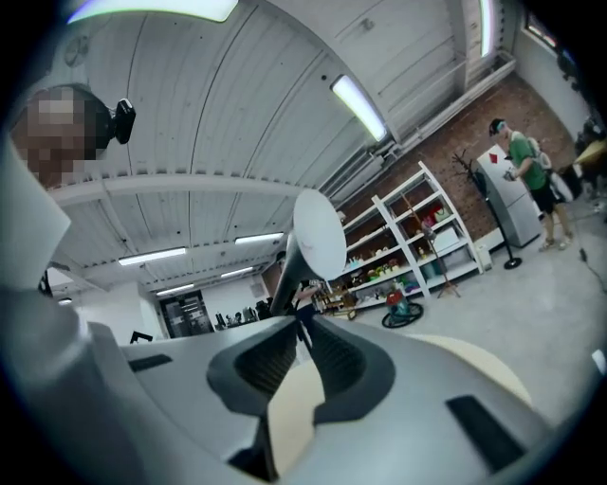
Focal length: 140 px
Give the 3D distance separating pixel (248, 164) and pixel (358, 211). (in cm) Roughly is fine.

256 cm

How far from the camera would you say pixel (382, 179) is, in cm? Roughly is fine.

270 cm

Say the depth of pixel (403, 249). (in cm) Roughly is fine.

211 cm

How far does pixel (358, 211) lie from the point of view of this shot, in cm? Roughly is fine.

323 cm

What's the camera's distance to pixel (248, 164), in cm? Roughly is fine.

167 cm

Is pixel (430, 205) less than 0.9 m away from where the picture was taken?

no

